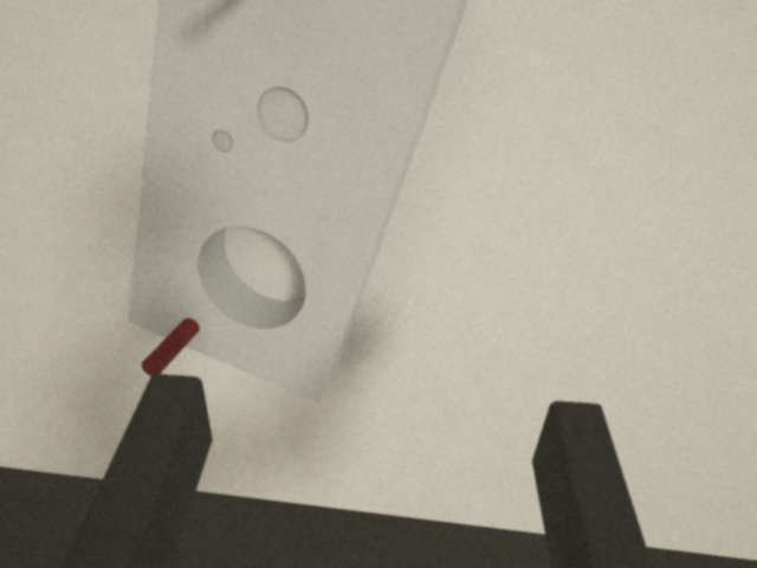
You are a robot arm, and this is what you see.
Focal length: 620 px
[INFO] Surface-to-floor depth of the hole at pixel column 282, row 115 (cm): 0.4 cm
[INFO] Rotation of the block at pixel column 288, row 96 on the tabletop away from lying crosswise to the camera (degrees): 72 degrees
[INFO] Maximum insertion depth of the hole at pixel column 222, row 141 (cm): 0.3 cm
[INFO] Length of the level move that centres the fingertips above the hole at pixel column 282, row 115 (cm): 6.7 cm
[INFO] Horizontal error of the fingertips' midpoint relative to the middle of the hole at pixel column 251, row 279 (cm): 8.1 cm
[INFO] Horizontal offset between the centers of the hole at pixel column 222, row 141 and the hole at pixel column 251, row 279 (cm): 5.5 cm
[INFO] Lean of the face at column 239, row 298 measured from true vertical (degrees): 0 degrees
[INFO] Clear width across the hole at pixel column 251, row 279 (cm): 4.6 cm
